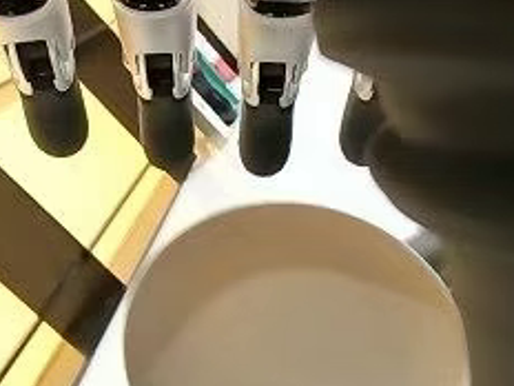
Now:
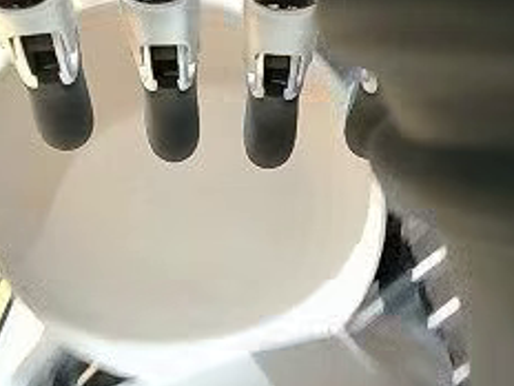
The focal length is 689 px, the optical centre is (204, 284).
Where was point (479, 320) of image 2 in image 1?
on the gripper
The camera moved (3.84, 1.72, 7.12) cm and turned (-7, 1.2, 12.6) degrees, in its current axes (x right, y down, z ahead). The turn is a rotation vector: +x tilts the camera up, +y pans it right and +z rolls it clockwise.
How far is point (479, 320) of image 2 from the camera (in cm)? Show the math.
In image 1: it moves with the camera, so can't triangulate
Estimated depth ~ 7.1 cm
